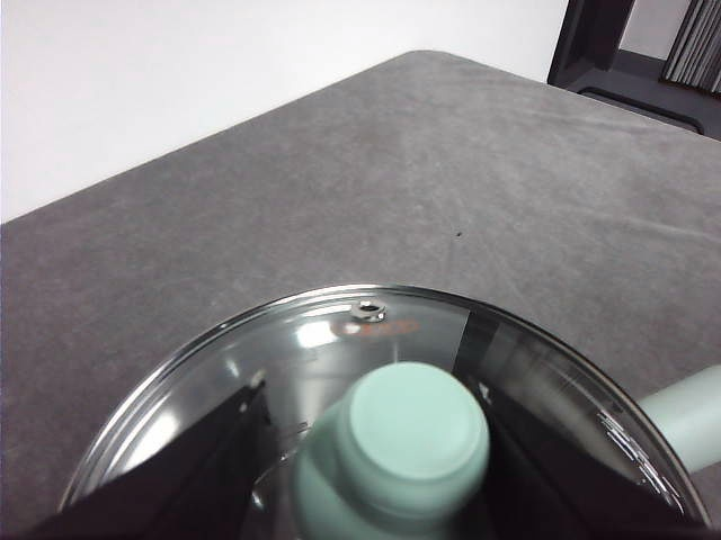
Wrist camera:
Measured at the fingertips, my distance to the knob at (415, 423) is 0.036 m.
